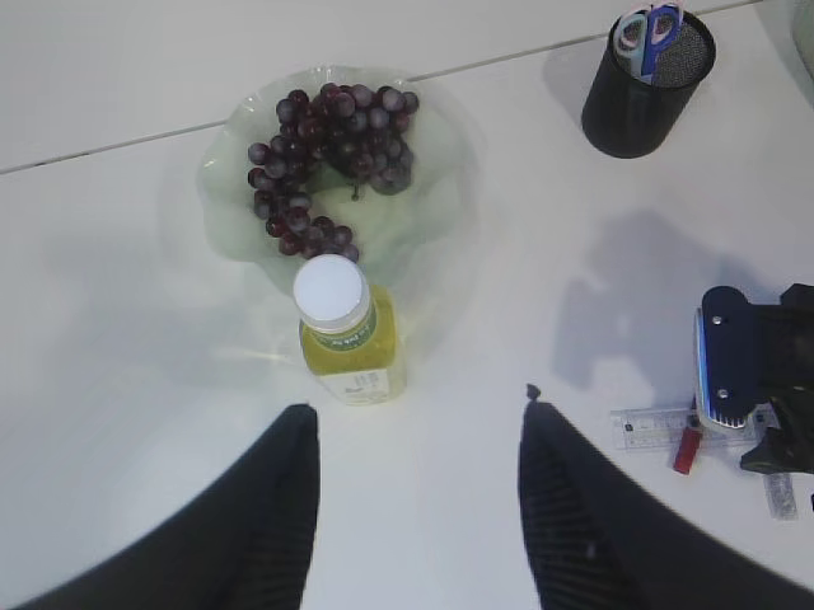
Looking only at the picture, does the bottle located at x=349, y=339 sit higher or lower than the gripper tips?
Higher.
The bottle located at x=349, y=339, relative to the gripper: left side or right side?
Left.
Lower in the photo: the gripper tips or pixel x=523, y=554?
Pixel x=523, y=554.
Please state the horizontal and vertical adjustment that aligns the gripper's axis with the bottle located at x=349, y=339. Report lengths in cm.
3.8 centimeters left, 8.7 centimeters down.
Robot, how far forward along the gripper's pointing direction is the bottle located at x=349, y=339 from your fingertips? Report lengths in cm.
Approx. 22.5 centimeters.
